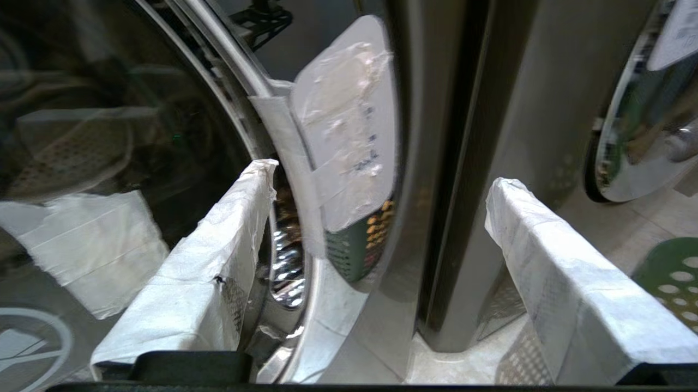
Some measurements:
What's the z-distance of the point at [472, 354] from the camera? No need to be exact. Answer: 64cm
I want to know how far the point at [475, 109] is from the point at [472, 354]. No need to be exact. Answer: 53cm
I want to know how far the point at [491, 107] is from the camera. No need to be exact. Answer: 25cm
